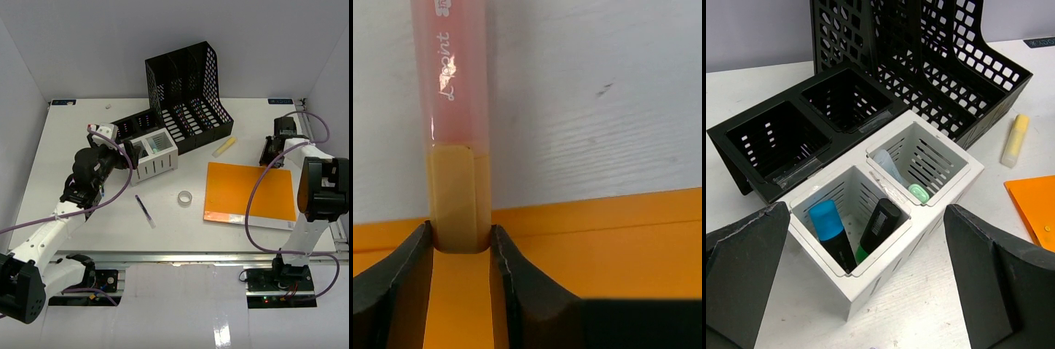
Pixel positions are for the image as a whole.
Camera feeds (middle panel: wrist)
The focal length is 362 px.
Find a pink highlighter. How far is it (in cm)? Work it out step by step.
Pixel: (450, 105)
Edge pixels: (422, 110), (488, 109)
Size in the image = sqrt((488 - 422)^2 + (110 - 109)^2) = 66 px
Actual size ≈ 2.3 cm
Depth = focal length * actual size / size in the image = 362 * 2.3 / 66 = 12.6 cm
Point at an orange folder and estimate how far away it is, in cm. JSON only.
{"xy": [597, 234], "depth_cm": 16.0}
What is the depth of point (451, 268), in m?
0.174
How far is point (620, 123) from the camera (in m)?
0.142
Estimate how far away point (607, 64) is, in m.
0.134
